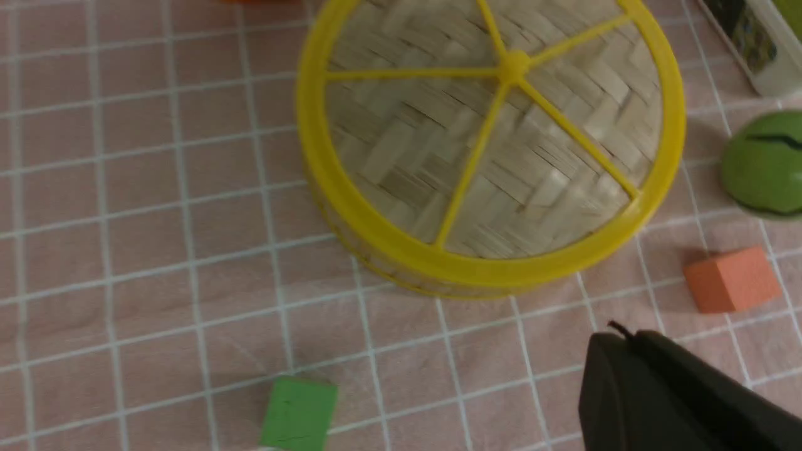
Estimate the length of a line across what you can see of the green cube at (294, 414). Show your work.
Real span ≈ 3.5 cm
Edge pixels: (267, 408), (329, 422)
Apparent span = √((329 - 267)² + (422 - 408)²) = 64 px
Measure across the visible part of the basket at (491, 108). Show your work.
Real span ≈ 20.6 cm
Edge pixels: (303, 149), (681, 149)
Apparent span = 681 - 303 = 378 px
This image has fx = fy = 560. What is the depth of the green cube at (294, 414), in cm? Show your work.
Distance from the camera = focal length × real span / apparent span = 560 × 3.5 / 64 = 30.6 cm
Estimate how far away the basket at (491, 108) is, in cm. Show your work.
Distance from the camera = focal length × real span / apparent span = 560 × 20.6 / 378 = 30.5 cm
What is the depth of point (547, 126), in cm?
30.1
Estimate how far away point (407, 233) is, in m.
0.291
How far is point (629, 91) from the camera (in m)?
0.314
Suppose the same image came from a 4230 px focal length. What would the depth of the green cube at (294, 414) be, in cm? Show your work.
Distance from the camera = focal length × real span / apparent span = 4230 × 3.5 / 64 = 231.3 cm
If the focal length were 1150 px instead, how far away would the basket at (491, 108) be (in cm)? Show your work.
Distance from the camera = focal length × real span / apparent span = 1150 × 20.6 / 378 = 62.7 cm
